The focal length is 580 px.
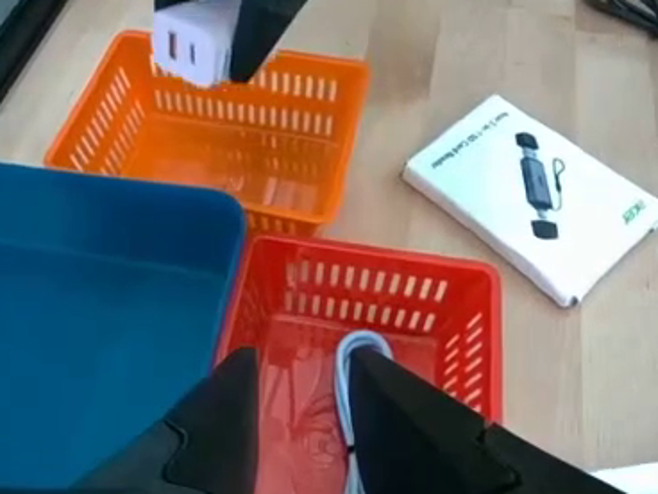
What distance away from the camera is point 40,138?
1.143ft

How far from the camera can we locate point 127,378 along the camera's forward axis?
264mm

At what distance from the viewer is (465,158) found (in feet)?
1.143

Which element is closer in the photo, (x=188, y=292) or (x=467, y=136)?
(x=188, y=292)

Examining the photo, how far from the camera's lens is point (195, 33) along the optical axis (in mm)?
167

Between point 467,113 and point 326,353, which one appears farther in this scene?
point 467,113

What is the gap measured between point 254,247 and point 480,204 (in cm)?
13.9

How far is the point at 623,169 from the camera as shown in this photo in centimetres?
36.7

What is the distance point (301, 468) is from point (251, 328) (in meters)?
0.065

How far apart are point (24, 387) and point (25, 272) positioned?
0.066 metres

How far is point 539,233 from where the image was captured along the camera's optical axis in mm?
322

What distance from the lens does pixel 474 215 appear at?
1.068ft

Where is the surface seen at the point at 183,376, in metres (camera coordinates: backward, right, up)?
(-0.267, -0.070, -0.062)

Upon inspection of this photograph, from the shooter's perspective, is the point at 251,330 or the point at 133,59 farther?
the point at 133,59

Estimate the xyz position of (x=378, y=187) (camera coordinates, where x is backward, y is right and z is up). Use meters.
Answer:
(-0.346, 0.027, 0.034)

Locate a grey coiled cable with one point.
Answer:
(356,469)

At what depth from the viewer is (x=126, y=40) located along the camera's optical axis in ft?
1.073

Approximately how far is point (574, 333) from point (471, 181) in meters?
0.097
